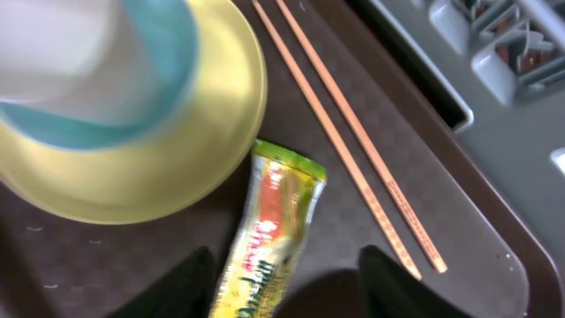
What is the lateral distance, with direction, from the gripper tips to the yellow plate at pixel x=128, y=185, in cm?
Left by 10.6 centimeters
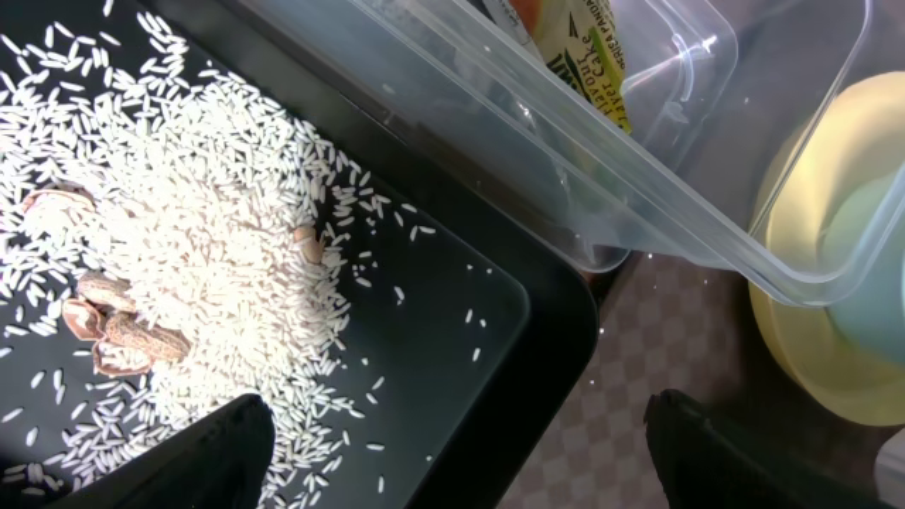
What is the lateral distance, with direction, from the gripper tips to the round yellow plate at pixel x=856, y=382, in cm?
Right by 22.4 centimeters
